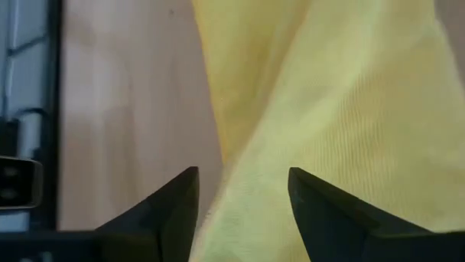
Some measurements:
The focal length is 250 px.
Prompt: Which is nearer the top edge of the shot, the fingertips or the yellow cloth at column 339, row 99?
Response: The yellow cloth at column 339, row 99 is closer to the top edge than the fingertips.

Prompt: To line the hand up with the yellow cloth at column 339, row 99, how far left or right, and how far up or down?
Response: 62 millimetres right and 24 millimetres up should do it.

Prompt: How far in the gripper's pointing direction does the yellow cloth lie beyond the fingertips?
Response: Something like 60 millimetres.

